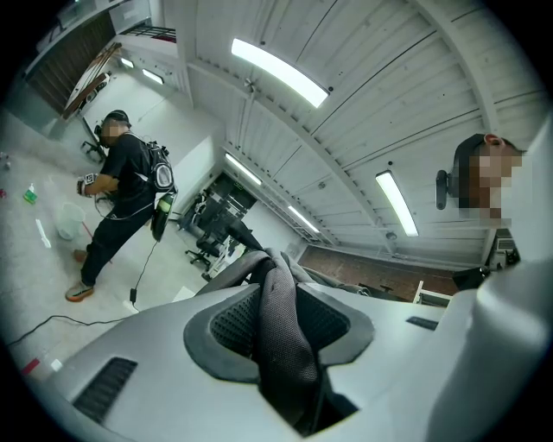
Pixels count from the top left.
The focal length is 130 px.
**Question:** What's the 3D distance the spot at <244, 165> to the spot at <187, 157>? Roughly is fine.
**Answer:** around 1.5 metres

**Question:** depth from camera for the spot at <188, 206>
Roughly is fine.
**Answer:** around 4.1 metres

**Question:** depth of the spot at <209, 154>
Roughly is fine.
**Answer:** around 3.1 metres

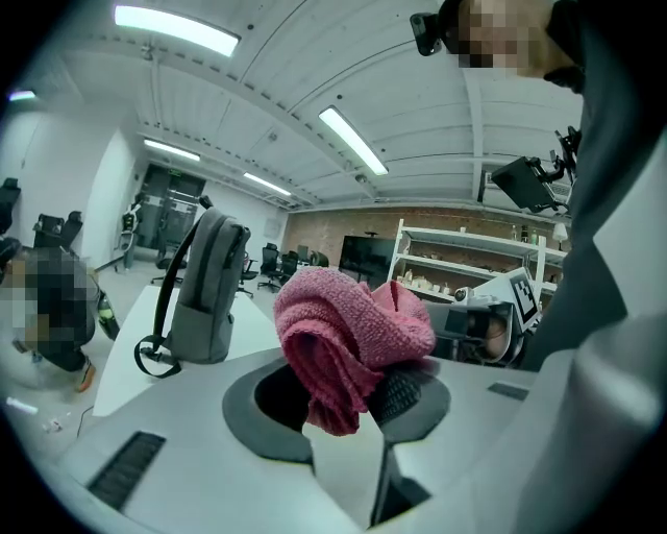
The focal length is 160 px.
**Question:** What's the 3D distance the spot at <328, 236> to the spot at <403, 204>? Roughly is fine.
**Answer:** around 2.2 metres

**Question:** depth from camera for the spot at <462, 178>
Roughly is fine.
**Answer:** around 2.0 metres

**Question:** depth of the spot at <210, 319>
Roughly is fine.
**Answer:** around 0.3 metres

